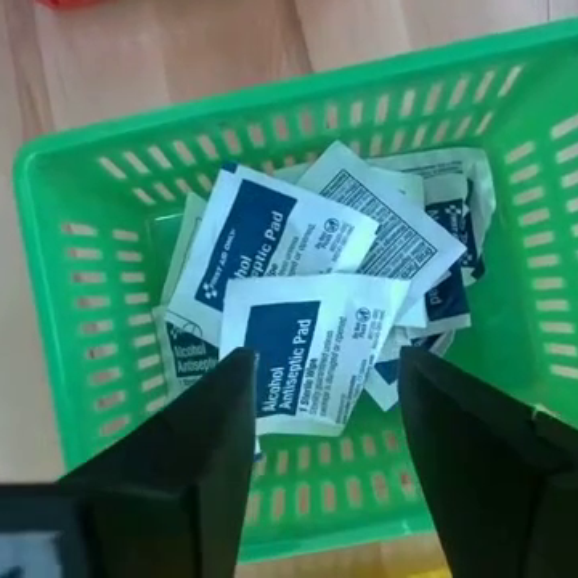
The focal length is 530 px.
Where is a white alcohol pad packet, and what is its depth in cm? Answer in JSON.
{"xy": [312, 321], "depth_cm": 13.8}
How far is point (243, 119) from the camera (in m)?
0.133
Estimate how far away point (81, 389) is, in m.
0.134
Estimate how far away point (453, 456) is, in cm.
8.1
